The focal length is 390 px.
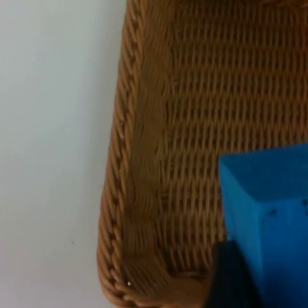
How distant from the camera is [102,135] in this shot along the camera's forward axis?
307 mm

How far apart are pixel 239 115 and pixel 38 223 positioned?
0.551ft

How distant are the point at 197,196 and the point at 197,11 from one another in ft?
0.524

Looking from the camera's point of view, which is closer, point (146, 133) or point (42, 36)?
point (146, 133)

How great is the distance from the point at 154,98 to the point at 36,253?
13.6 centimetres

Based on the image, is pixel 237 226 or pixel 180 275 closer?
pixel 237 226

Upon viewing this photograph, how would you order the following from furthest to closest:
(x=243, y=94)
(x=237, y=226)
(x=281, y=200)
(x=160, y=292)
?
(x=243, y=94), (x=160, y=292), (x=237, y=226), (x=281, y=200)

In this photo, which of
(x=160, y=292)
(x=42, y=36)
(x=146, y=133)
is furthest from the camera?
(x=42, y=36)

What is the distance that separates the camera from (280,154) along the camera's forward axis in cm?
10.6

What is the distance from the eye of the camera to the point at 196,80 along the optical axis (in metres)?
0.310

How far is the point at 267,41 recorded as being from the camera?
1.059 feet

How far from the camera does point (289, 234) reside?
0.081m

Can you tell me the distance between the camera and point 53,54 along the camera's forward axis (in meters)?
0.334

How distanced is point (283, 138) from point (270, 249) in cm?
22.2

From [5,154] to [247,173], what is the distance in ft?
0.809

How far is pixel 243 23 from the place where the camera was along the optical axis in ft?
1.080

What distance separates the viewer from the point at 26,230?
28.3cm

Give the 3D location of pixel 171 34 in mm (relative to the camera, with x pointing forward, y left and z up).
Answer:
(319, -14, 96)

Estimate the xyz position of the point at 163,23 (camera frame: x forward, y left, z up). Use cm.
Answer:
(30.4, -0.8, 10.0)

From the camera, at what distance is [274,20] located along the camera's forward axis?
0.331 meters

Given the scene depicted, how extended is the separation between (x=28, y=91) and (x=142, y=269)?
0.575ft

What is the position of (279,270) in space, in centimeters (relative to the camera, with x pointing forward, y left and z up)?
(8.4, -2.7, -2.5)

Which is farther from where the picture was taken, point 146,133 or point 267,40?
point 267,40
